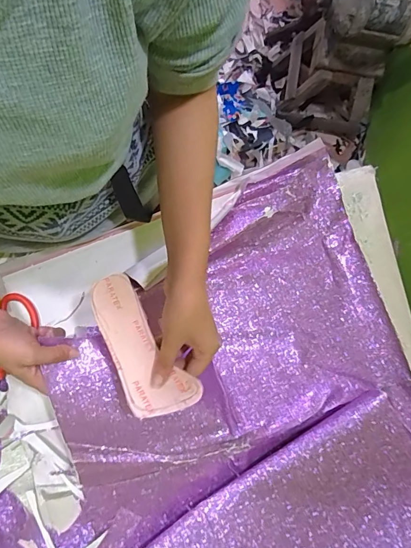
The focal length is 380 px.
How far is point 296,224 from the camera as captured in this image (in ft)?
1.841

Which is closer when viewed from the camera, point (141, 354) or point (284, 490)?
point (141, 354)

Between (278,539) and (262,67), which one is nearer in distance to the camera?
(278,539)

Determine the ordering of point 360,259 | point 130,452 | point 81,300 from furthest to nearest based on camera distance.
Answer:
point 360,259 > point 81,300 > point 130,452

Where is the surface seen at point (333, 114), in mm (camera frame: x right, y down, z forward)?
(462, -586, 1423)

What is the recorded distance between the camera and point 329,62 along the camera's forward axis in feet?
3.551

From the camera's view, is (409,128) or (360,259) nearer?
(360,259)

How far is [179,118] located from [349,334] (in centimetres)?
37.7

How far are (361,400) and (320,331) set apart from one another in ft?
0.342

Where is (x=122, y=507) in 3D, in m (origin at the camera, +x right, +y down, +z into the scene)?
(-0.105, 0.291, 0.469)

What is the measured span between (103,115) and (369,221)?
0.452 metres

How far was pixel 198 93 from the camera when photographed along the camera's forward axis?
368 mm

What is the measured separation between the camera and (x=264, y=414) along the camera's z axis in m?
0.499

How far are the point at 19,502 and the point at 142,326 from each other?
0.941 ft

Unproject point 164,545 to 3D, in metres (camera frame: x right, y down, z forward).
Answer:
(-0.053, 0.339, 0.476)

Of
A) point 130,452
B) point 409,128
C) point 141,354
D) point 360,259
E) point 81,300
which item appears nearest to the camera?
point 141,354

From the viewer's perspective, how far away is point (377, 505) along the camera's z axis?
487 millimetres

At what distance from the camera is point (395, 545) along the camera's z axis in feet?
1.591

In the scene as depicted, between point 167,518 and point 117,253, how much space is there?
1.141 feet

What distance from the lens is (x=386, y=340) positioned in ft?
1.809

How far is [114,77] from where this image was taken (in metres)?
0.226

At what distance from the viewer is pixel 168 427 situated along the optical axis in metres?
0.458

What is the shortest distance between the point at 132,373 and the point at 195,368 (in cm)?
6.6
